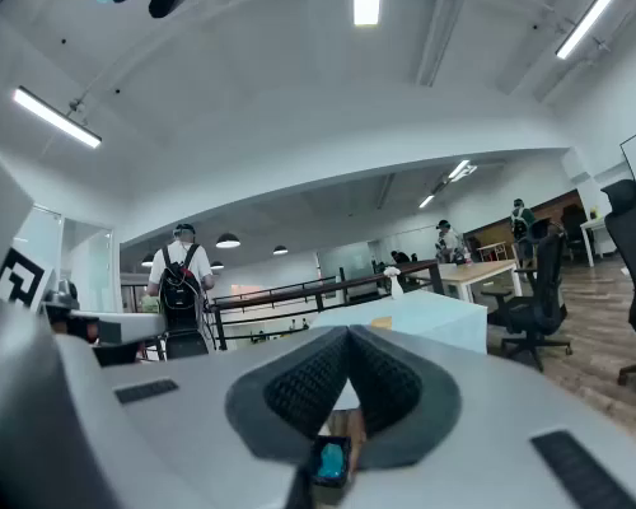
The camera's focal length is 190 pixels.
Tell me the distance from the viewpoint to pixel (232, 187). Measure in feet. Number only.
7.5
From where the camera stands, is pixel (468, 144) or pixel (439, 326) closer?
pixel (439, 326)
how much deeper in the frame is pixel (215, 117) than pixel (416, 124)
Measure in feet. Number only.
1.8
